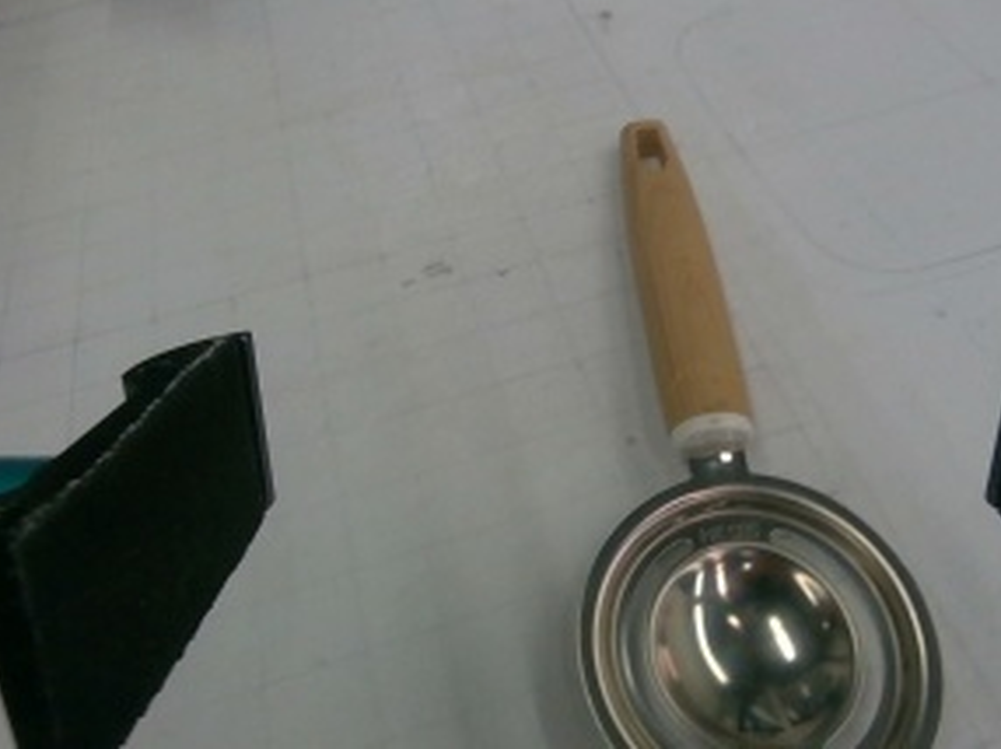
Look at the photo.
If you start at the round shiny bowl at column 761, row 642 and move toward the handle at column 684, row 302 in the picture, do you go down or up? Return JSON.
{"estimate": "up"}

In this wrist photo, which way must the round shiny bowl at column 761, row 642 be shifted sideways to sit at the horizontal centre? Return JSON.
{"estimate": "left"}

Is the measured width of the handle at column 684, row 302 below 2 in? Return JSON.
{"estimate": true}

